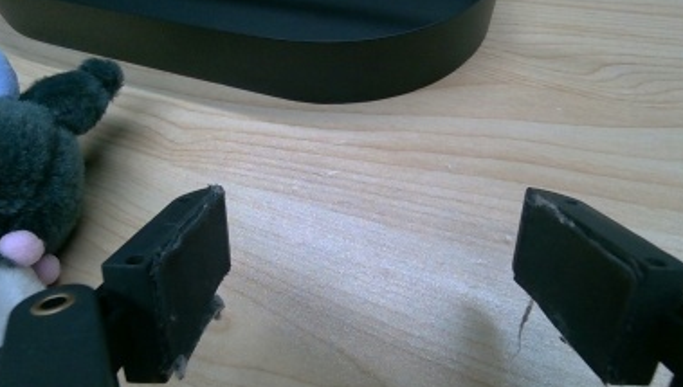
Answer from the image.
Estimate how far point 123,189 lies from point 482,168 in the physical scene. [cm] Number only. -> 13.3
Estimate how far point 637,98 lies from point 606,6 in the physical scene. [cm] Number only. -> 7.0
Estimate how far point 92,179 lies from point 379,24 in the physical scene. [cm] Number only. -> 14.6
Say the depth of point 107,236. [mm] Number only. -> 134
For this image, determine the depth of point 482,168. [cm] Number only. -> 14.3
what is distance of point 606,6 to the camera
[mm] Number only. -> 199
